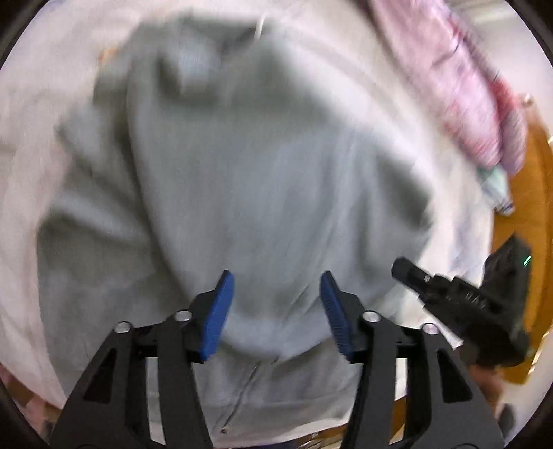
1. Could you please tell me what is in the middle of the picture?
A piece of grey fabric
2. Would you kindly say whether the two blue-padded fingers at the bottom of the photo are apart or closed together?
They are apart, with a clear gap between them.
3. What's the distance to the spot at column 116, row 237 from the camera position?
About 12.4 centimeters.
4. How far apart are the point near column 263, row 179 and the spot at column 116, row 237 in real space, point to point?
About 12.6 centimeters.
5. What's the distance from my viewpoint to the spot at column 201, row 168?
About 15.1 centimeters.
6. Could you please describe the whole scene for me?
Grey cloth, lighter in the upper part and darker towards the bottom, lies loosely over a pale patterned fabric. Two black gripper fingers with blue pads reach in from the bottom, and another black mechanical device is visible at the right. Some pink patterned fabric can be seen towards the top right.
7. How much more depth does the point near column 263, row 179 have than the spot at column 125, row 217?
About 4.5 centimeters.
